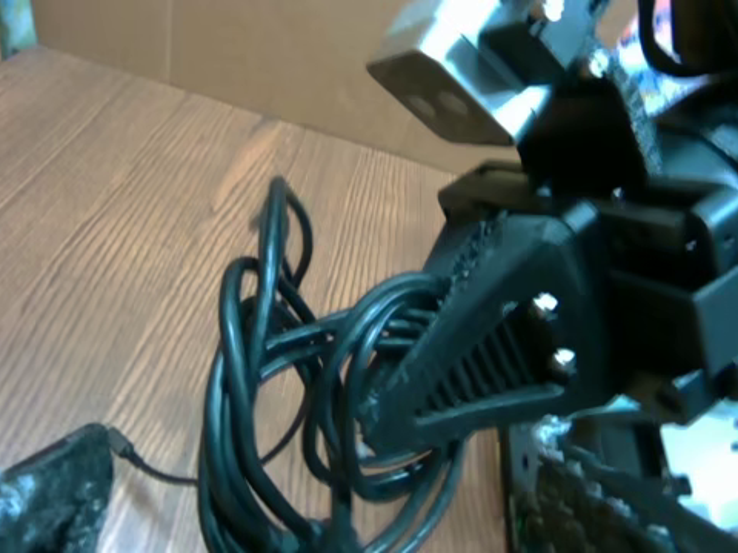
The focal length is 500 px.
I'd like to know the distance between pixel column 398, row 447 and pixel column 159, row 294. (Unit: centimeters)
Somewhere around 42.0 cm.

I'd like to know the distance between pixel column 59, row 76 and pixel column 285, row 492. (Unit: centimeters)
Somewhere around 68.1 cm.

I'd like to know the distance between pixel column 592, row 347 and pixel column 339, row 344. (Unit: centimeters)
Somewhere around 7.6 cm.

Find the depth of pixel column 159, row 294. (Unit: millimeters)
The depth is 504 mm.

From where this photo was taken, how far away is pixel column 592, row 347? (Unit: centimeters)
Approximately 15.3 cm.

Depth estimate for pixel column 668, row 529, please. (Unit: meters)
Its depth is about 0.065 m.

